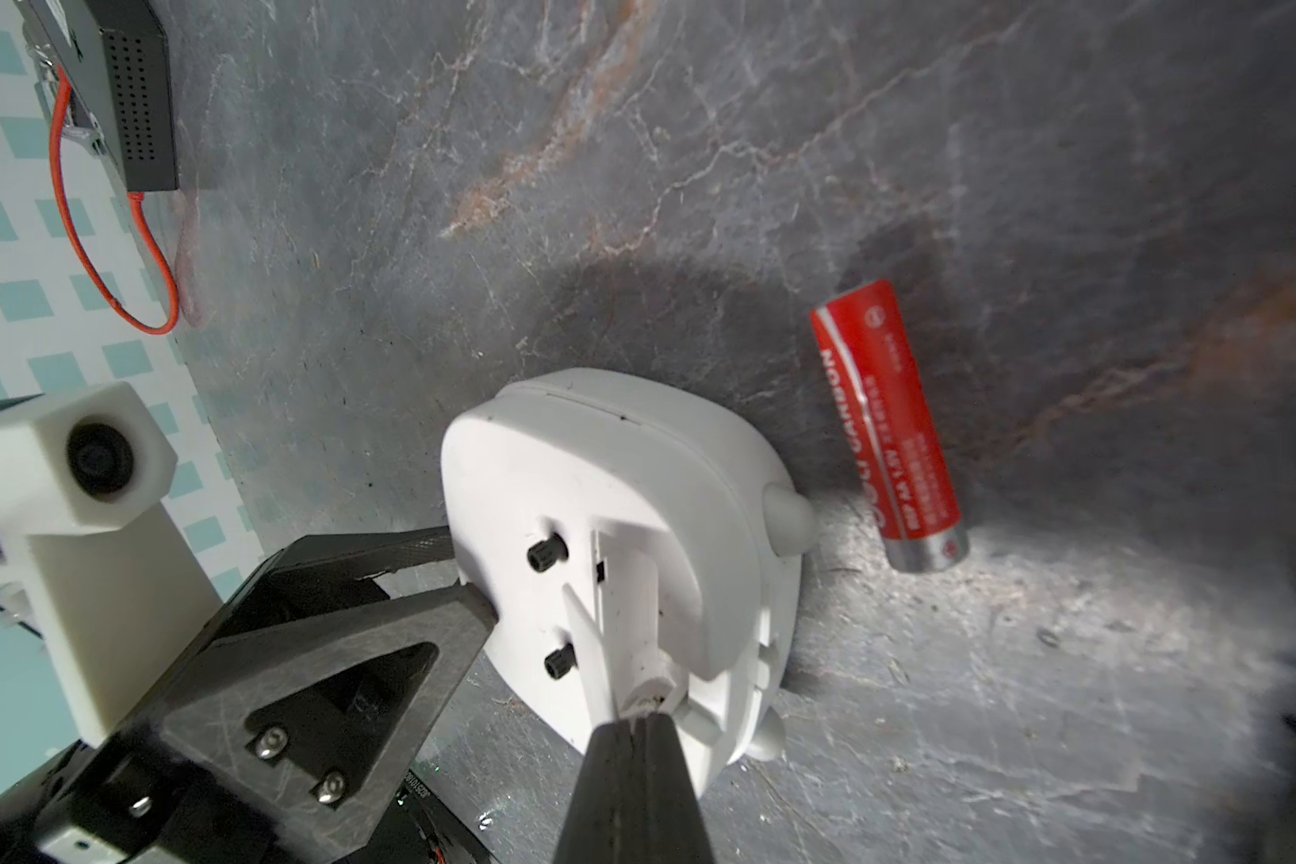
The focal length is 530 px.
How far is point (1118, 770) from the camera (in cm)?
9.6
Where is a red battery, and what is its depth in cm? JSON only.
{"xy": [861, 339], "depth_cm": 8.7}
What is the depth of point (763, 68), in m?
0.095
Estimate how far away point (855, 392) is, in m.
0.091
